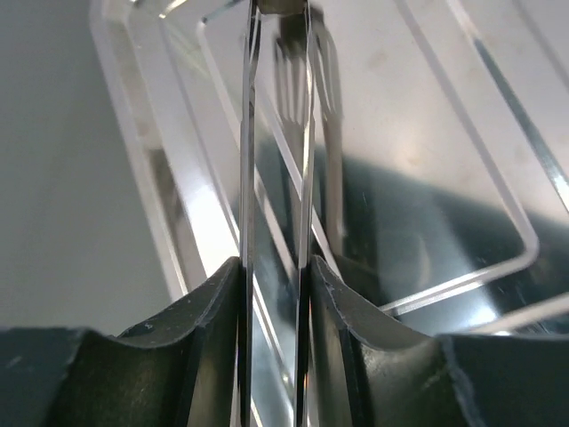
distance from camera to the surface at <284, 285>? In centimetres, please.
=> approximately 17.9 cm
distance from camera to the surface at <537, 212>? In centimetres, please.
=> approximately 15.1 cm
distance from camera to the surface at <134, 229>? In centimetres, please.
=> approximately 20.8 cm
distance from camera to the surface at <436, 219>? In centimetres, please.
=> approximately 16.2 cm
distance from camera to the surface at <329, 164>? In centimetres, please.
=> approximately 17.9 cm
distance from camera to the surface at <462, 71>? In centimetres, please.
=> approximately 16.6 cm
